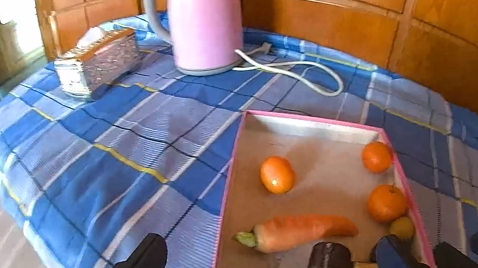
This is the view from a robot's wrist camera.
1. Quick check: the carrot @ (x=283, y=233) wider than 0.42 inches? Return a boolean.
true
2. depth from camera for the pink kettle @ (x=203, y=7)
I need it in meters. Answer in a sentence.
Measured from the camera, the pink kettle @ (x=203, y=7) is 0.37 meters away.
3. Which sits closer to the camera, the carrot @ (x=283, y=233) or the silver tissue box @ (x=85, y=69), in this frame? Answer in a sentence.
Between the carrot @ (x=283, y=233) and the silver tissue box @ (x=85, y=69), the lens is nearest to the carrot.
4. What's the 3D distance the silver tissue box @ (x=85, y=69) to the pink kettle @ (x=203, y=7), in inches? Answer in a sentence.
The pink kettle @ (x=203, y=7) lies at a distance from the silver tissue box @ (x=85, y=69) of about 10 inches.
